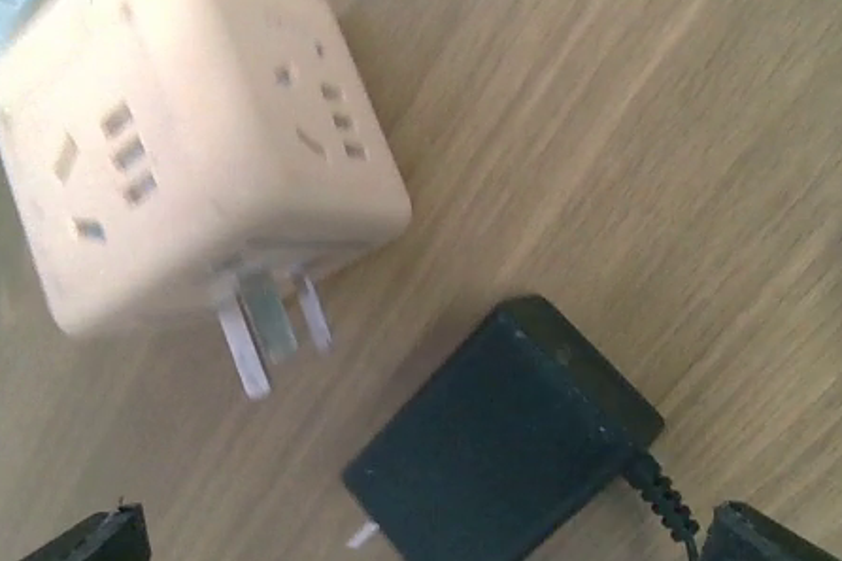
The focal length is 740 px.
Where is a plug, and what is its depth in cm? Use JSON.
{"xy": [193, 144], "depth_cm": 11.5}
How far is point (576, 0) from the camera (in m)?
0.141
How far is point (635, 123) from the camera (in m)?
0.137
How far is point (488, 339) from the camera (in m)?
0.126
